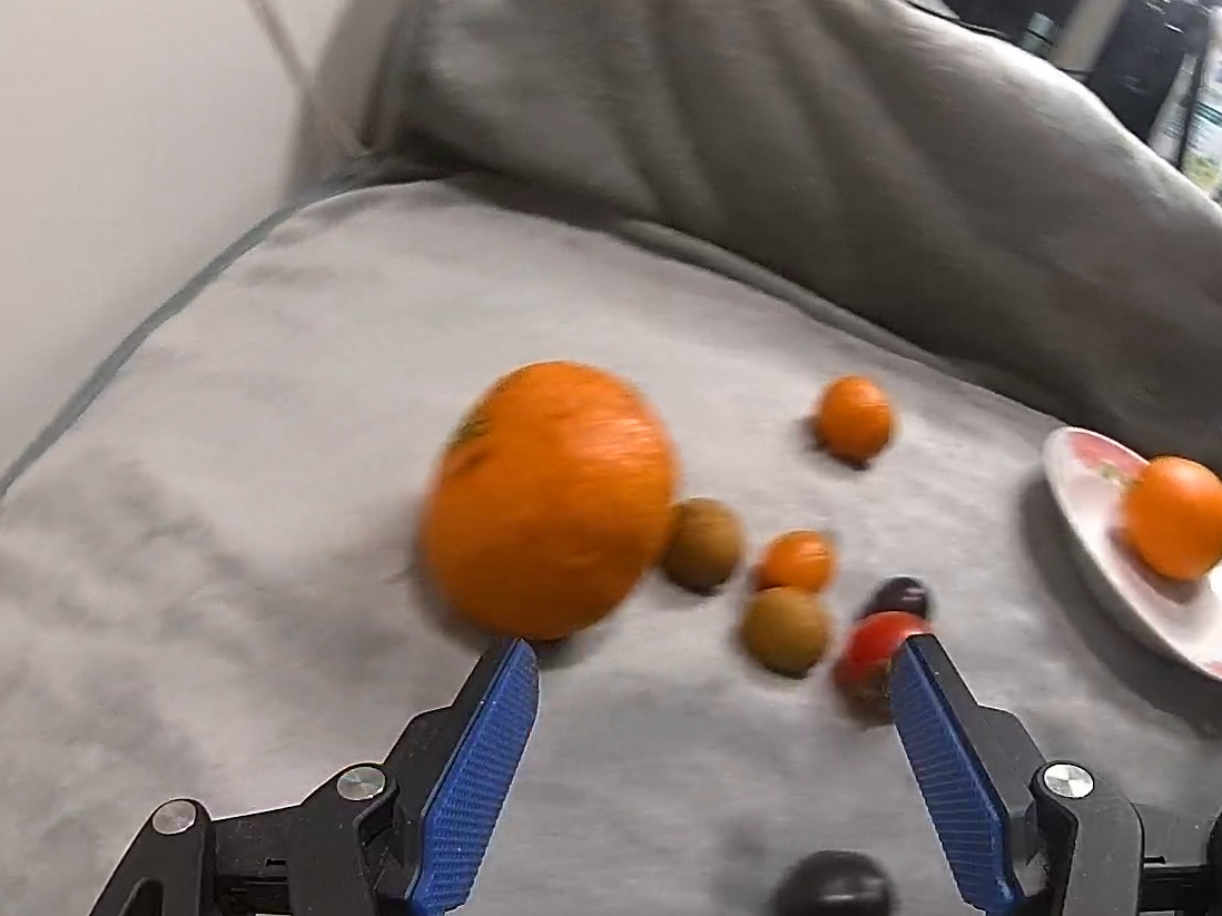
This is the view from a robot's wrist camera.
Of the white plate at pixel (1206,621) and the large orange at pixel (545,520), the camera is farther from the white plate.
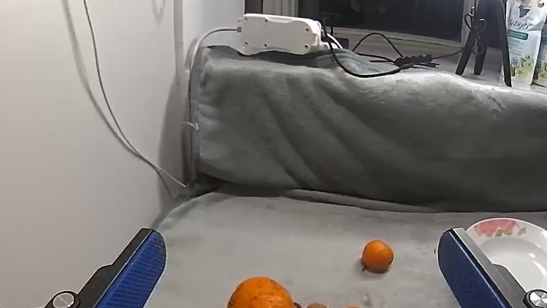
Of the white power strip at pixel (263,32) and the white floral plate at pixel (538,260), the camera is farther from the white power strip.
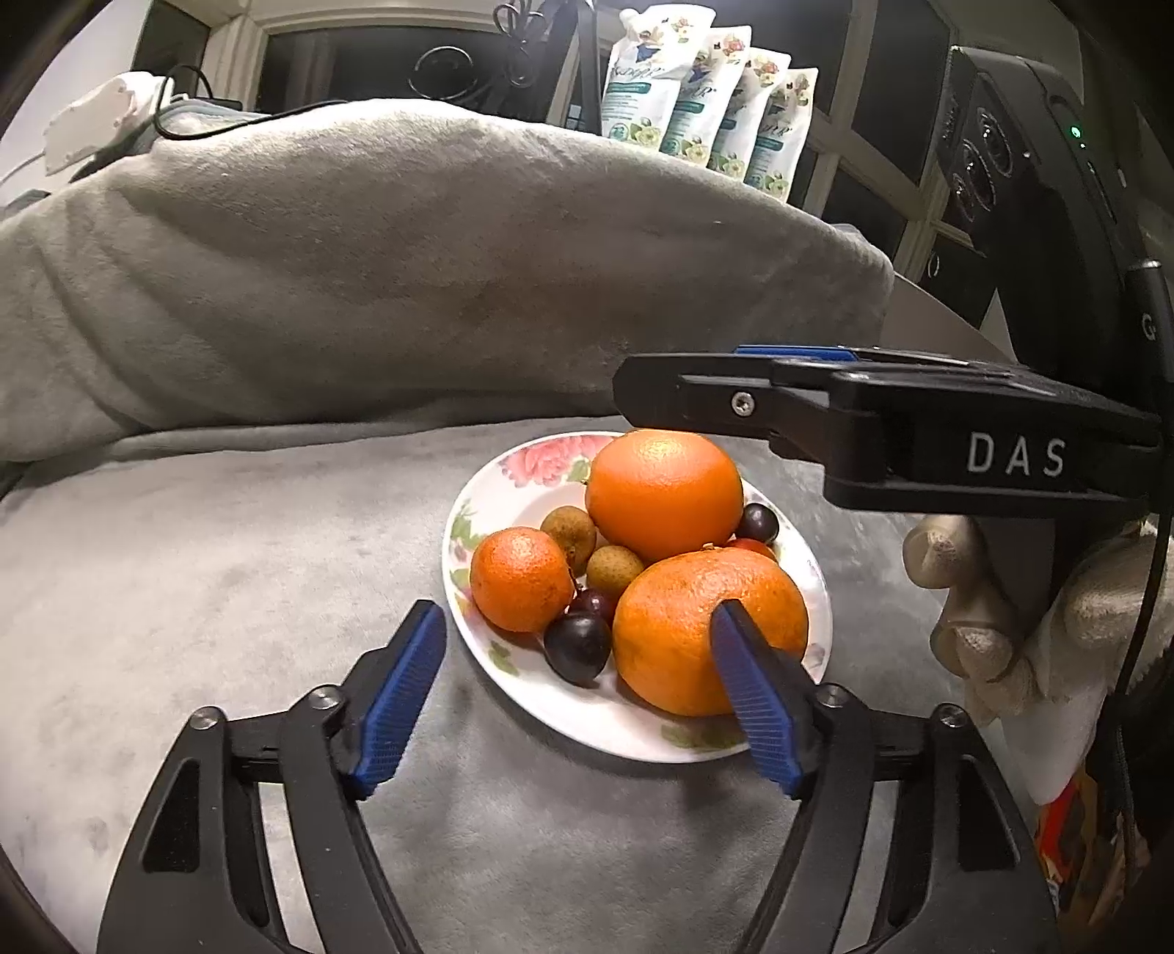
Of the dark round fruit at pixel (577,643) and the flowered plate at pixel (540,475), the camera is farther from the flowered plate.
